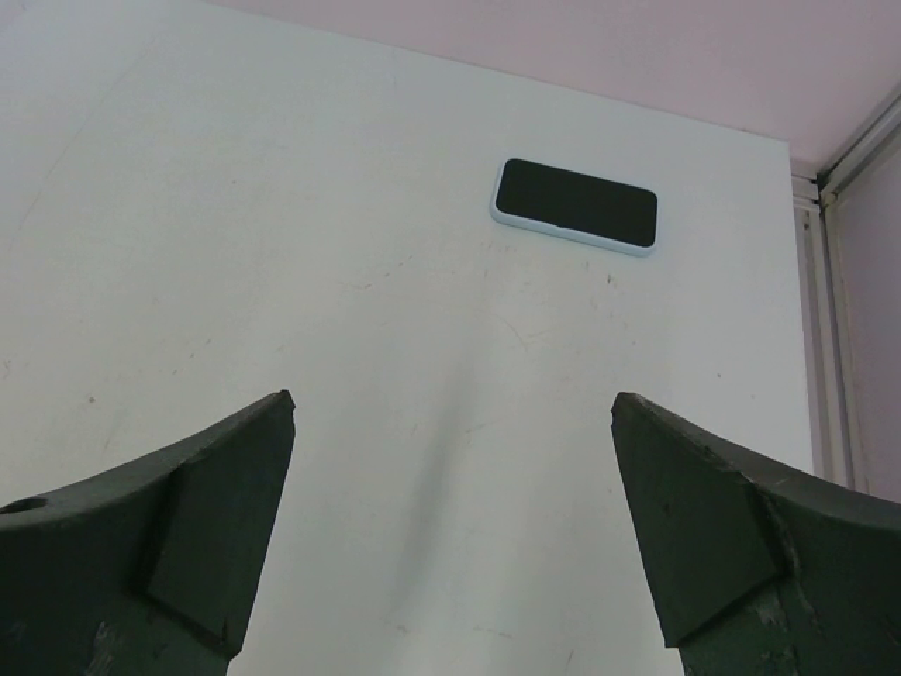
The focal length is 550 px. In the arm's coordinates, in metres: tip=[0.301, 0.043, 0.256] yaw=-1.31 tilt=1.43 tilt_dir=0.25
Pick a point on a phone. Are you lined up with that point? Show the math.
Phone: pixel (539, 197)
Going straight down, the gripper lands at: (423, 558)
Offset right in the image ≈ 0.094 m
Offset up in the image ≈ 0.302 m
Image right, in the arm's axes = (cos(yaw), sin(yaw)) = (cos(-1.31), sin(-1.31)) = (0.258, -0.966)
Image up, in the arm's axes = (-sin(yaw), cos(yaw)) = (0.966, 0.258)
Move = offset right * image right + offset up * image up = 0.094 * (0.258, -0.966) + 0.302 * (0.966, 0.258) = (0.316, -0.013) m
New position = tip + move = (0.301, 0.043) + (0.316, -0.013) = (0.617, 0.030) m
Distance to move = sqrt(0.316^2 + (-0.013)^2) = 0.316 m
Lined up (within 0.02 m)? 0.316 >= 0.02, so no
